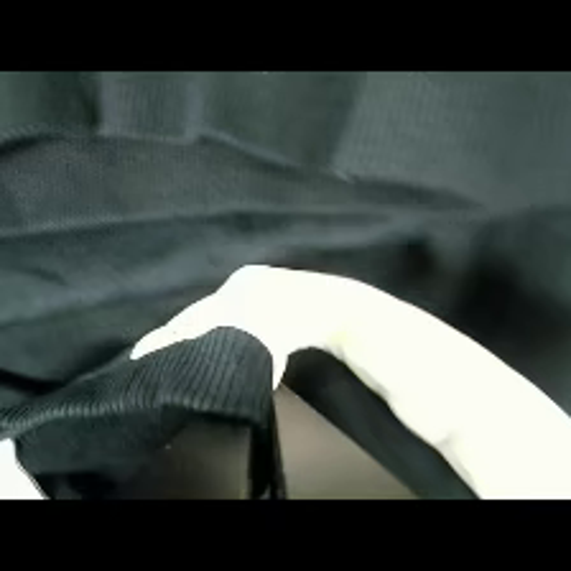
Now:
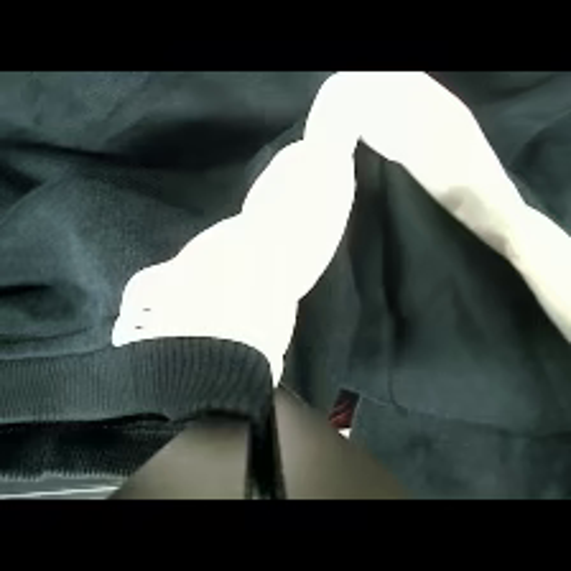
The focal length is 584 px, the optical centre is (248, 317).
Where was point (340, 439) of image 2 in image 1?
on the gripper
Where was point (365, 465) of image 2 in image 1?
on the gripper
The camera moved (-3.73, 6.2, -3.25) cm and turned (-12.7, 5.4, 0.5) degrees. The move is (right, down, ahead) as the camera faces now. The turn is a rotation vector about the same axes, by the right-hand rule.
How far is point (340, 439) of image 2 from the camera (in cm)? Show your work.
Match in image 1: it moves with the camera, so can't triangulate
Depth by eye ≈ 12.6 cm
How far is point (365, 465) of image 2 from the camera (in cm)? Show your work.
Match in image 1: it moves with the camera, so can't triangulate
Depth by eye ≈ 11.4 cm
